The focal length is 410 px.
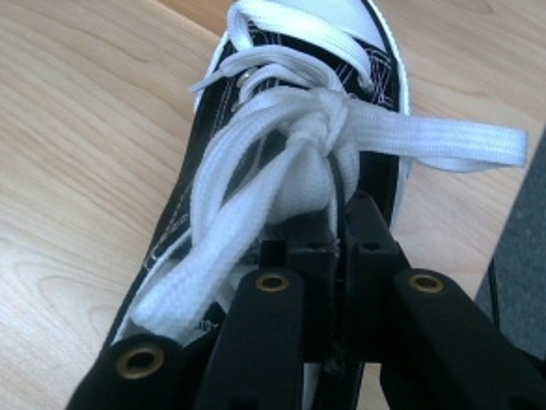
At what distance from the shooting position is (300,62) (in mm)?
145

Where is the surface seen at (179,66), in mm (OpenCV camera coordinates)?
(-55, -82, 239)

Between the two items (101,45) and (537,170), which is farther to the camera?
(537,170)

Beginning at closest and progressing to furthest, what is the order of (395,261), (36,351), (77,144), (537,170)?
(395,261) < (36,351) < (77,144) < (537,170)

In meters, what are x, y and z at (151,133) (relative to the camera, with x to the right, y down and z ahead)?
(-0.067, -0.040, 0.228)

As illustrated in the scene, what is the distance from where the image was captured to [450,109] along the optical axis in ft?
0.81

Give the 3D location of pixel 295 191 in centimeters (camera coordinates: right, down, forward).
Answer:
(0.5, -0.3, 9.5)

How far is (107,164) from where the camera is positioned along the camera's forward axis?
0.22m

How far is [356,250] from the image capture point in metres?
0.08

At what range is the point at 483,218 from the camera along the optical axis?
23.0cm

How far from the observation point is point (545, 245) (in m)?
0.89

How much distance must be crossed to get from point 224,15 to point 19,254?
173 mm

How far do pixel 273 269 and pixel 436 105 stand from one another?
0.21 meters

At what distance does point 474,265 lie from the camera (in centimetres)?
22.3

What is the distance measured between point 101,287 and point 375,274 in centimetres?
16.7

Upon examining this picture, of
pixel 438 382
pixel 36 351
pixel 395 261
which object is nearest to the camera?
pixel 438 382

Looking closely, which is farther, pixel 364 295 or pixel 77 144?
pixel 77 144

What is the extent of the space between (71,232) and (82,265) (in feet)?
0.06

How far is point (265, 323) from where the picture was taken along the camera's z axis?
6.3 centimetres

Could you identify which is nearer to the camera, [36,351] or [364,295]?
[364,295]

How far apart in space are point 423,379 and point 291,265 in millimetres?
32

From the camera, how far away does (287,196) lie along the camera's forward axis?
0.311ft

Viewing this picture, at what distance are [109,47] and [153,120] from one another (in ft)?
0.18
